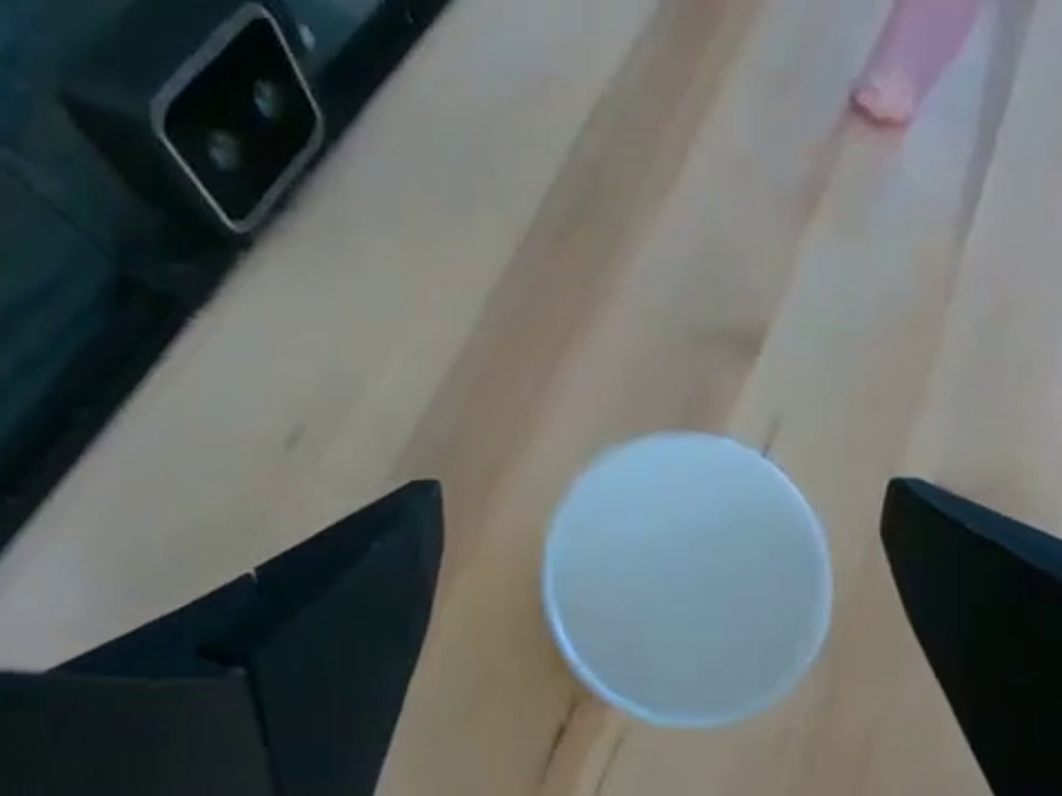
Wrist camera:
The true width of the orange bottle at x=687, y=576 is 0.04 metres.
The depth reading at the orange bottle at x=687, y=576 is 0.11 metres.
